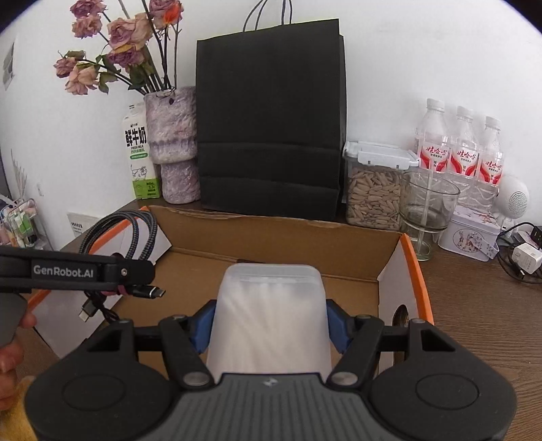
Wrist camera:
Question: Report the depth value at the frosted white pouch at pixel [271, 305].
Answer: roughly 11.9 cm

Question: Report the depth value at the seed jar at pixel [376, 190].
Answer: roughly 35.4 cm

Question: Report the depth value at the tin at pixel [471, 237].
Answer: roughly 30.0 cm

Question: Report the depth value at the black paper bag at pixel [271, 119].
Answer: roughly 35.3 cm

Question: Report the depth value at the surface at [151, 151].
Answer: roughly 44.3 cm

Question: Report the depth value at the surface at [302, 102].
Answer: roughly 32.1 cm

